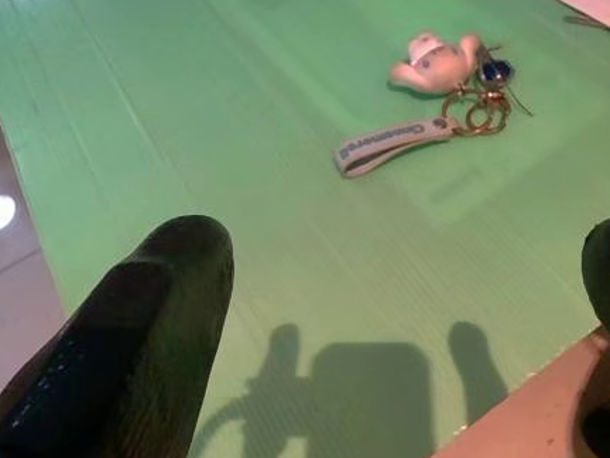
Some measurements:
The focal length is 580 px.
Operator: Say the depth of the grey strap seen at x=384, y=144. Use mm. Roughly is fine. Digits only.
Robot: 293
Operator: Between the white figurine charm seen at x=429, y=62 and the spot at pixel x=383, y=44, how much farther out is the latter? Use mm. Roughly is fine. Digits only.
Robot: 49
Operator: Based on this photo, what's the distance between the grey strap seen at x=384, y=144 and the white figurine charm seen at x=429, y=62? Use mm. Roughly is fine. Digits only.
Robot: 57
Operator: Guess how far the spot at pixel x=184, y=342 is from the lens. Use mm. Roughly is fine. Digits only.
Robot: 80
Operator: Tell me if the spot at pixel x=398, y=444 is nearer to the camera than 100 mm. True or false?
Robot: false
Operator: how far away is the spot at pixel x=326, y=315 from the camera in this shot
Use mm. Roughly is fine. Digits only.
Robot: 264
Operator: What's the range from the camera to the spot at pixel x=100, y=45? Use mm. Roughly is fine. Digits only.
Robot: 403
Operator: 700 mm — is the spot at pixel x=280, y=173 closer than that to the camera? True or false?
Robot: true
